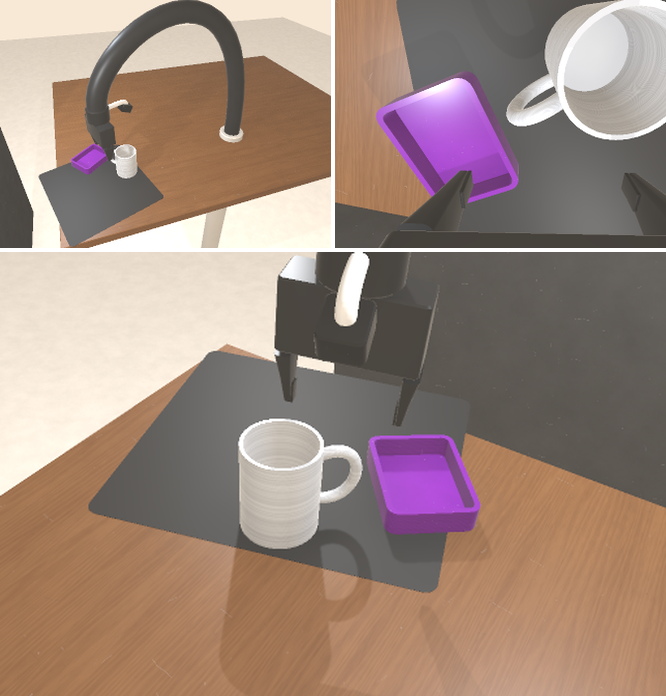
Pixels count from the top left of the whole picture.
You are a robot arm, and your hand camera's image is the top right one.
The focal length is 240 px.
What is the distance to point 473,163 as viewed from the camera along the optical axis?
0.23 metres

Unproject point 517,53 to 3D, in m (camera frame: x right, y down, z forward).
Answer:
(0.015, -0.055, 0.192)

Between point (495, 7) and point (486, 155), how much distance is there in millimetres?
126

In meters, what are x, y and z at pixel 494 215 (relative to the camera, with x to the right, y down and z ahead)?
(-0.005, 0.102, 0.265)

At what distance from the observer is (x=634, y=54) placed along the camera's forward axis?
16.6 centimetres

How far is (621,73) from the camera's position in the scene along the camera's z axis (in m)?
0.18

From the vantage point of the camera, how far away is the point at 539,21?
0.18 meters

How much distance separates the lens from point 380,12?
0.19 m

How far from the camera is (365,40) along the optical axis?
7.92 inches

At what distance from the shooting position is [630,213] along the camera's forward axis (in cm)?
24.7

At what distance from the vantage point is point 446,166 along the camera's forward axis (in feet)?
0.79

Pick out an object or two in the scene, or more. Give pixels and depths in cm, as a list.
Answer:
- mug [616, 68]: 18.4 cm
- tray [451, 135]: 22.5 cm
